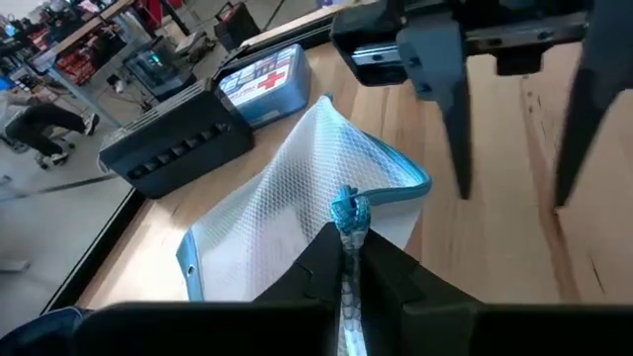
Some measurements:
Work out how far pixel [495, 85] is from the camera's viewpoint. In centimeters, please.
Pixel [495, 85] sits about 30.8 cm away.
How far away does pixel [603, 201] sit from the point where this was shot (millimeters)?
About 200 mm from the camera.
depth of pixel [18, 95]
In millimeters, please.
The depth is 3026 mm.
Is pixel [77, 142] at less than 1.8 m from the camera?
no
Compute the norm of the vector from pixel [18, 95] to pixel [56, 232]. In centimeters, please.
About 152.0 cm, straight-line.
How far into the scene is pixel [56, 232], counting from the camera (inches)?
I'd estimate 100.7 in.
